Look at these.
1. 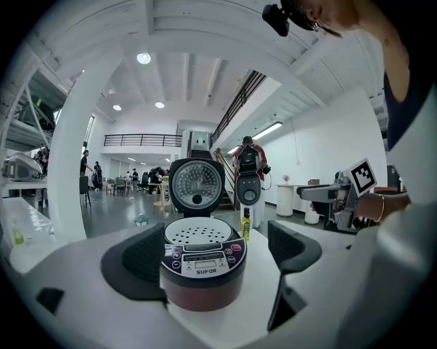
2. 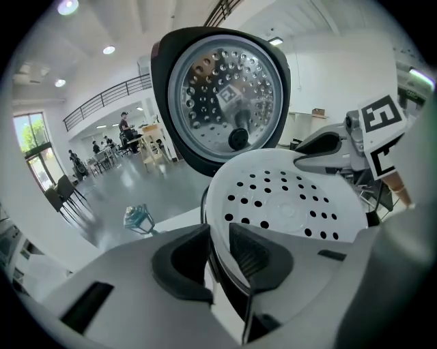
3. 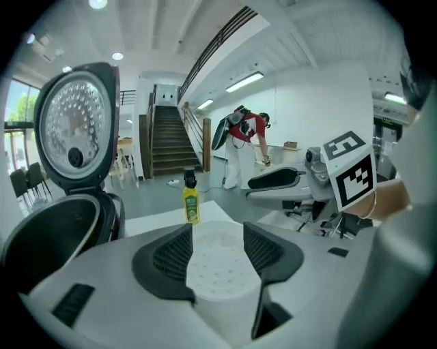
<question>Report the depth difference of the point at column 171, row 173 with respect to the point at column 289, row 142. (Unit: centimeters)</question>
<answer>I'd say 56 cm.</answer>
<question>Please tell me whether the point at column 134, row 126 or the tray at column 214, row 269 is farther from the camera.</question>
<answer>The point at column 134, row 126 is the more distant one.</answer>
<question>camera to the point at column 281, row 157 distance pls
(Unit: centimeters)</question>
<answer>Around 181 cm.</answer>
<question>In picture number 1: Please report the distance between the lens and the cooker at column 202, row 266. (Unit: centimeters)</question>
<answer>Roughly 16 cm from the viewpoint.</answer>
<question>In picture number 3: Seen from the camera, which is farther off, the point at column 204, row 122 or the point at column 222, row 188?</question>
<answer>The point at column 204, row 122, I'd say.</answer>
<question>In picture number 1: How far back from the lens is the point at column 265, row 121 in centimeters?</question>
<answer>Depth: 265 cm.</answer>
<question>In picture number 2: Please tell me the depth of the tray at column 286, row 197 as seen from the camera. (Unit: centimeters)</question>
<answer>Maybe 15 cm.</answer>
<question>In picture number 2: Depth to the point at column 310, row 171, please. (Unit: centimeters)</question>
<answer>About 15 cm from the camera.</answer>
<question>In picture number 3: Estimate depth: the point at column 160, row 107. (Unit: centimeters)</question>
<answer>Maybe 416 cm.</answer>
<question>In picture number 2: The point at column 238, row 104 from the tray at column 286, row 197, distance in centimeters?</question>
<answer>Roughly 19 cm in a straight line.</answer>
